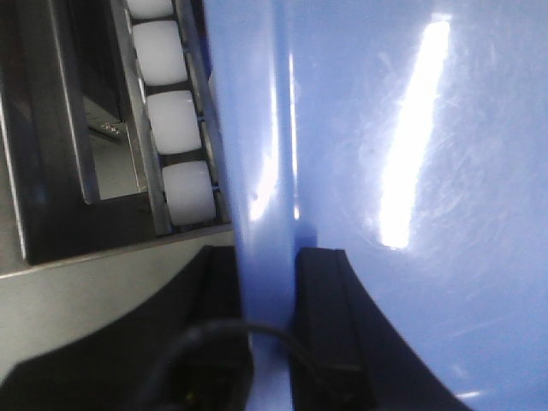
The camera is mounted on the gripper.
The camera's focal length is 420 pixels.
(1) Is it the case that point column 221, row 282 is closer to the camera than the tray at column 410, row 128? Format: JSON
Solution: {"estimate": true}
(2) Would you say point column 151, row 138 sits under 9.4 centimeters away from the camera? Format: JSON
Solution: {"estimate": false}
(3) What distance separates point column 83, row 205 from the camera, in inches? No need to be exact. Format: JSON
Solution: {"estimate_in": 10}
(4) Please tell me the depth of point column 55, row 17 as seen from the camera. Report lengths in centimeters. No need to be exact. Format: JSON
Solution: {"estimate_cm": 24}
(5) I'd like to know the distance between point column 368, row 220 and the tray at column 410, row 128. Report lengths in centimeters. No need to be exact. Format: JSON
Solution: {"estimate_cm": 3}
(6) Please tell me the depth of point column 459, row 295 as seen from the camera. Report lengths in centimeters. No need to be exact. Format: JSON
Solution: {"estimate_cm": 15}
